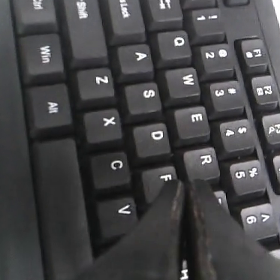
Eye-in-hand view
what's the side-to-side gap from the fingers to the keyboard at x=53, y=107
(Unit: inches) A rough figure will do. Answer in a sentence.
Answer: In the left-right direction, the keyboard at x=53, y=107 is displaced from the claw by 2 in left.
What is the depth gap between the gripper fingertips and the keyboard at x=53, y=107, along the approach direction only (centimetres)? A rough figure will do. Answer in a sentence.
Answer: Measured along the approach axis, the fingertips are short of the keyboard at x=53, y=107 by 5 cm.
